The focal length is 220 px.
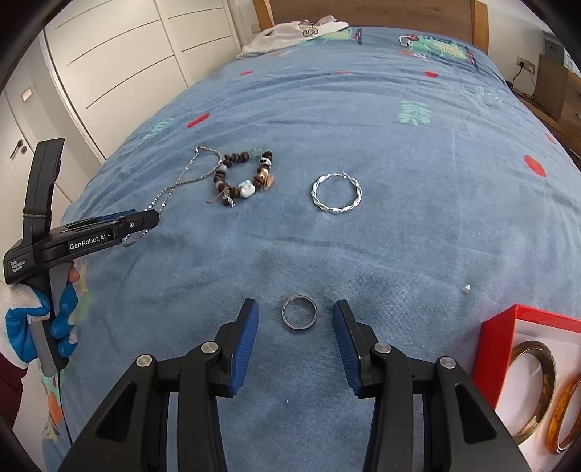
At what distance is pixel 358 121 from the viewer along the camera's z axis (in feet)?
0.749

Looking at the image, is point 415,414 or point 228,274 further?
point 228,274

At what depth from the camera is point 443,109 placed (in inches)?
9.53

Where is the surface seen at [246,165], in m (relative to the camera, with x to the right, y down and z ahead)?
(-0.050, -0.083, 0.211)

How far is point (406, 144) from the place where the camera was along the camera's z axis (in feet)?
0.637

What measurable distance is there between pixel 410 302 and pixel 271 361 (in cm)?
8.5

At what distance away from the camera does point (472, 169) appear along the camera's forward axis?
6.45 inches

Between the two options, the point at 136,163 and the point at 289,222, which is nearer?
the point at 289,222

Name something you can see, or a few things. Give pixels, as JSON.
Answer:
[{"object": "small metal ring", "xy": [300, 312]}, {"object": "red box", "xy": [501, 337]}, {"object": "twisted silver hoop", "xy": [337, 192]}]

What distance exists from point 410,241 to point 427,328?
58 mm

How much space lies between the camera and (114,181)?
29.9 centimetres

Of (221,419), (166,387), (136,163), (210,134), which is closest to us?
(166,387)

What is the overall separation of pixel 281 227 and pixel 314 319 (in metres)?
0.071

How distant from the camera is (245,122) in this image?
0.270 metres

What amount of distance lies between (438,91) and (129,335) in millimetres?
581

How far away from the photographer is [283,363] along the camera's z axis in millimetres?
111

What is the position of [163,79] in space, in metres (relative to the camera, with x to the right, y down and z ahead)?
(-0.757, -0.967, 0.841)

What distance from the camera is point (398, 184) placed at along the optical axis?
6.48 inches
